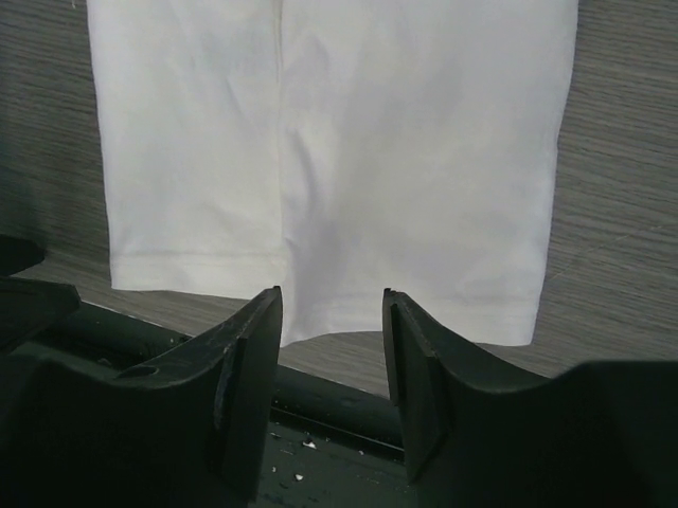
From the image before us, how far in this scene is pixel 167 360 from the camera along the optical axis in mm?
83

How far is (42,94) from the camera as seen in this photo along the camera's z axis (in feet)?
0.782

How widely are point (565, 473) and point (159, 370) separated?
0.065 metres

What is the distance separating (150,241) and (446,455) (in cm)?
21.4

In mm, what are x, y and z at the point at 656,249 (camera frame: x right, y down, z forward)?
(155, -2, 202)

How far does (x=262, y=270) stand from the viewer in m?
0.235

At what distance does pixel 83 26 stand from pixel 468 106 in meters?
0.210

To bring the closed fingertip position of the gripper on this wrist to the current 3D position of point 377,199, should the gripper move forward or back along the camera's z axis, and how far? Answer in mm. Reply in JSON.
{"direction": "forward", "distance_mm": 64}

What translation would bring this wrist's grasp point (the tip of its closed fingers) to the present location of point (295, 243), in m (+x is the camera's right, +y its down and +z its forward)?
(-0.022, -0.023, 0.073)

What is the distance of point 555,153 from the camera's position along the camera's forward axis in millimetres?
192

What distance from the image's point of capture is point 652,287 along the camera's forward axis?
0.678 ft

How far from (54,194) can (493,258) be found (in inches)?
10.23

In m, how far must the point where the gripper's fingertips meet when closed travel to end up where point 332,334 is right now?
0.102

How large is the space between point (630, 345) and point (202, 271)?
0.778 ft

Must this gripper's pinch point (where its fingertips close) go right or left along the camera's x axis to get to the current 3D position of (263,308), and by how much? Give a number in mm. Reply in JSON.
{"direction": "left", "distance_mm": 20}

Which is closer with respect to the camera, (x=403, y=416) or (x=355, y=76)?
(x=403, y=416)

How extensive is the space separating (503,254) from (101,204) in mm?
232

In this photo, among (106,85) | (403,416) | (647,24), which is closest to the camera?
(403,416)

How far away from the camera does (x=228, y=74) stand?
214 mm

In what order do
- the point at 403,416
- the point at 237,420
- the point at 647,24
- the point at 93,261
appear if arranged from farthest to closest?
the point at 93,261 → the point at 647,24 → the point at 403,416 → the point at 237,420

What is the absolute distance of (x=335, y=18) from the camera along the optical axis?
187 millimetres

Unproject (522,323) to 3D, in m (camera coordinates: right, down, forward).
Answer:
(0.088, 0.034, 0.199)

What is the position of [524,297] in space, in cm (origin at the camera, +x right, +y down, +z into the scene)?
(8.8, 2.1, 19.8)

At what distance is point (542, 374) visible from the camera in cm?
22.8

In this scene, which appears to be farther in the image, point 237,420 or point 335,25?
point 335,25

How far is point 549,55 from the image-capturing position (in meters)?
0.184

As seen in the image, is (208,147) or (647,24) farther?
(208,147)
